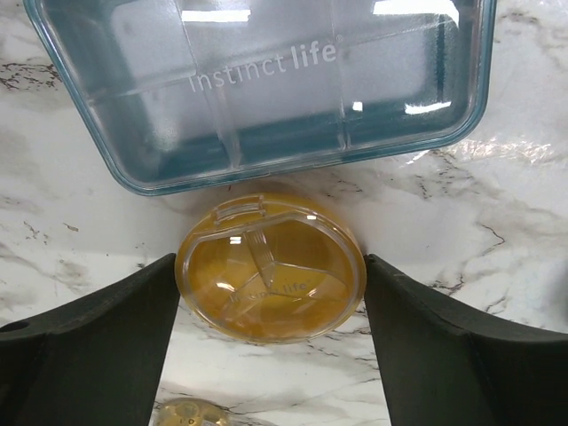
Query: Quick sanity check: is the translucent orange dish near [271, 266] closer than 28 millimetres to the end effector tips?
Result: Yes.
